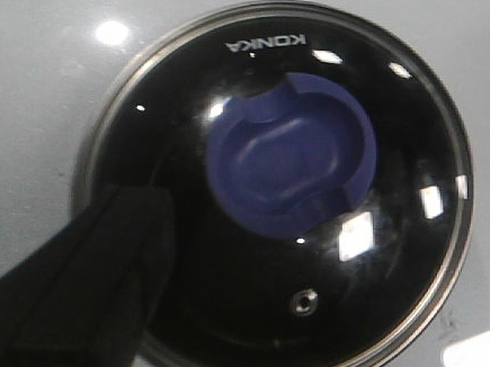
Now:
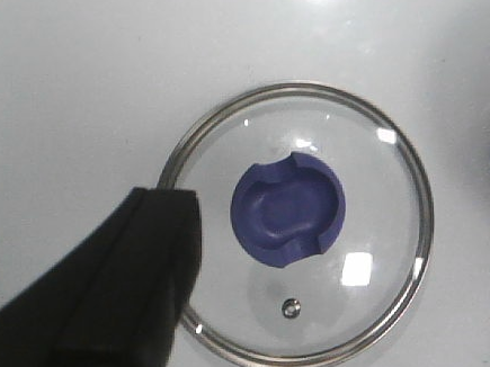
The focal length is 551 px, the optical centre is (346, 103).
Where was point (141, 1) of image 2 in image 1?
out of view
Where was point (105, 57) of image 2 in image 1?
out of view
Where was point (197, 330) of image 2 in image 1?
out of view
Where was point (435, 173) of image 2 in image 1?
hidden
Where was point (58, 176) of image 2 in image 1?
out of view
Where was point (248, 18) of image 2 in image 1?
out of view
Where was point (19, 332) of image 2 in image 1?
on the gripper
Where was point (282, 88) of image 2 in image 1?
out of view
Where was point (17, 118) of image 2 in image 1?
out of view
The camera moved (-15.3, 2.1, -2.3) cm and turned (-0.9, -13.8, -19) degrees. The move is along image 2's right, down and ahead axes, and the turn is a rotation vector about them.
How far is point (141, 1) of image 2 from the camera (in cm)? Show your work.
In image 1: out of view, so can't triangulate
Depth by eye ≈ 38.0 cm
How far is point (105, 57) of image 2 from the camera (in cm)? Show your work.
In image 1: out of view, so can't triangulate
Depth by eye ≈ 36.9 cm
